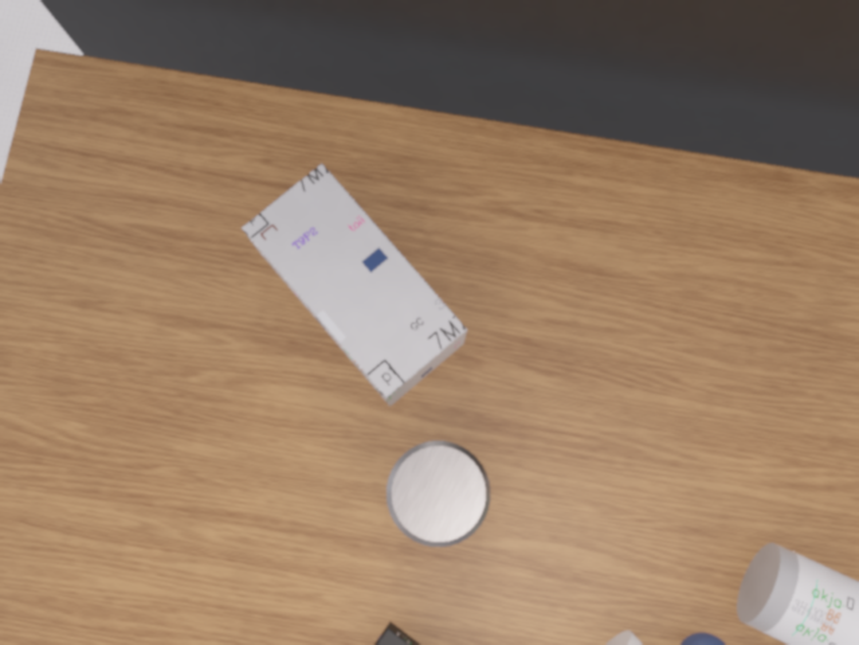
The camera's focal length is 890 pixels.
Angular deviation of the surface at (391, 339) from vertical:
90°
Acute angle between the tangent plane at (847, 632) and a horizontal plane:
12°
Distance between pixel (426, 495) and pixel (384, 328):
13 cm
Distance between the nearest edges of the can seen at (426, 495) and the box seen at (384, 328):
4 cm
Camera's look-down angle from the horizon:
80°
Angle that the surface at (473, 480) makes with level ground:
0°
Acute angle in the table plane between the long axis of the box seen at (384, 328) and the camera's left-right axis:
49°
